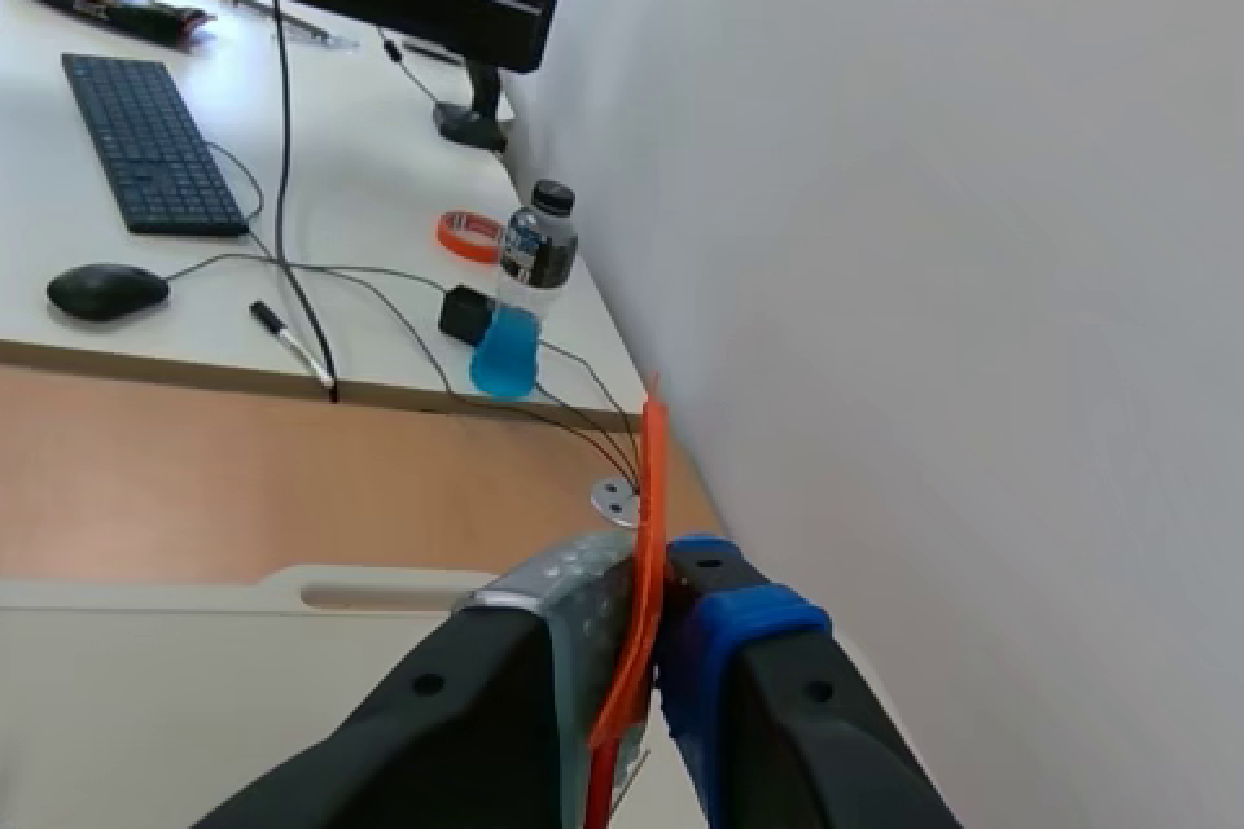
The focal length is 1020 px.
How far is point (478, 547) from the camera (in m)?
0.875
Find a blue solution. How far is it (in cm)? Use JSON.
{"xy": [509, 351], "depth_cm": 101.9}
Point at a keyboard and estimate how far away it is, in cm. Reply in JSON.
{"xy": [146, 136], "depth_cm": 110.4}
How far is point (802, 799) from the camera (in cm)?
7.9
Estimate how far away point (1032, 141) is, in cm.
70.4
